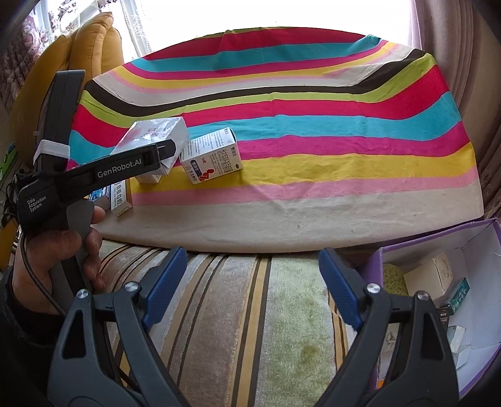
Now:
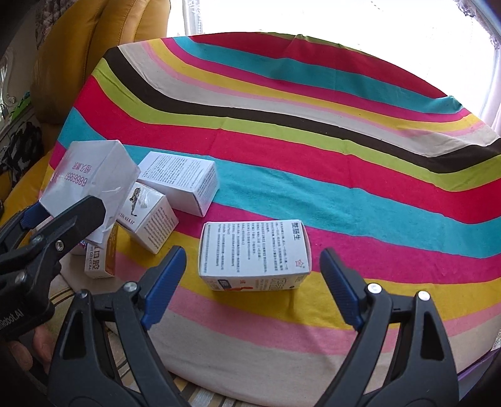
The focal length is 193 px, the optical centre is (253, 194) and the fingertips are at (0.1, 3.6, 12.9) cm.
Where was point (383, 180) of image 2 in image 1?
[302, 107]
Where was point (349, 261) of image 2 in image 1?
[275, 149]
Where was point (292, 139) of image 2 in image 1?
[232, 103]
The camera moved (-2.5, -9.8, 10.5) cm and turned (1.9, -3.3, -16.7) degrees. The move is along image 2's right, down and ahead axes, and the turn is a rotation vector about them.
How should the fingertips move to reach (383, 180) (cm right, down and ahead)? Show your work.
In image 1: (302, 107)
Lens distortion: too large to triangulate
Estimated depth ≈ 21.6 cm
Right of the camera ≈ 17.3 cm
Down from the camera ≈ -1.9 cm
From the fingertips = (right, down, depth) - fingertips = (17.3, -1.9, 21.6) - (0.1, 3.6, 12.9) = (17.2, -5.5, 8.7) cm
Would closing now pinch that exact spot? no
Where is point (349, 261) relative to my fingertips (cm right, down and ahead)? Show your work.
In image 1: (275, 149)
Lens distortion: too large to triangulate
Estimated depth ≈ 14.8 cm
Right of the camera ≈ 8.4 cm
Down from the camera ≈ 5.9 cm
From the fingertips = (right, down, depth) - fingertips = (8.4, 5.9, 14.8) - (0.1, 3.6, 12.9) = (8.3, 2.3, 1.9) cm
Would closing now pinch that exact spot? no
